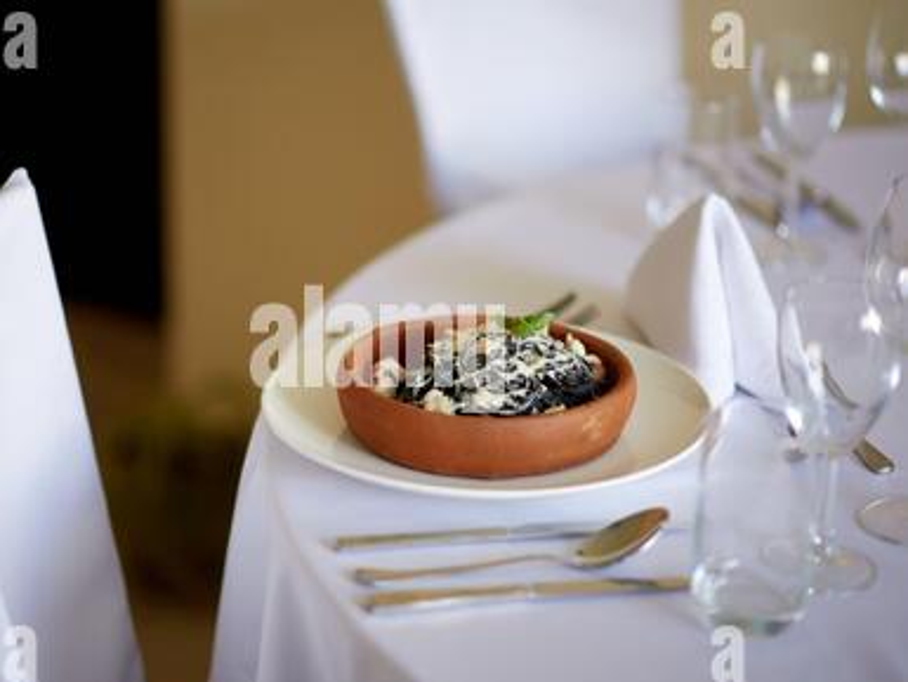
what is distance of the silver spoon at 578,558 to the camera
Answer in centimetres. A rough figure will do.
Close to 133cm.
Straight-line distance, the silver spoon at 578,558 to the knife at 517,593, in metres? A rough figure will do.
The distance is about 0.06m.
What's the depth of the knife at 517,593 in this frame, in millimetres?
1288mm, roughly.
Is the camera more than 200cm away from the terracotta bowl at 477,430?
No.
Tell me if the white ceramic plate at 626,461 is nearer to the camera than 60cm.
No.
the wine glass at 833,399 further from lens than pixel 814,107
No.
